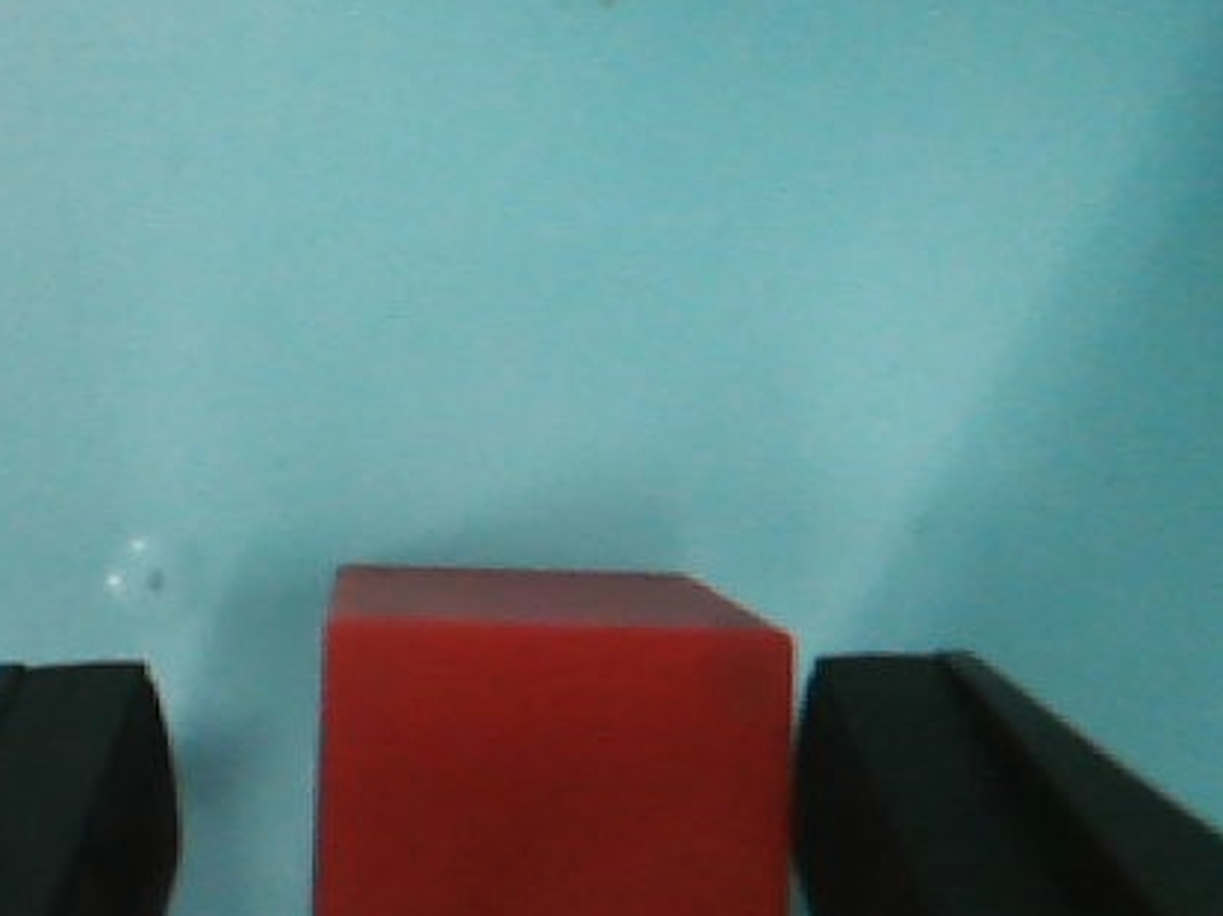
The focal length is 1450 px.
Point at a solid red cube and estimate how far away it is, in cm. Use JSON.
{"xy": [558, 746], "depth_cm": 11.6}
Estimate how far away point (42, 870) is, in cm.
8.6
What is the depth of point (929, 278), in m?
0.162
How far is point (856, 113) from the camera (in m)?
0.161
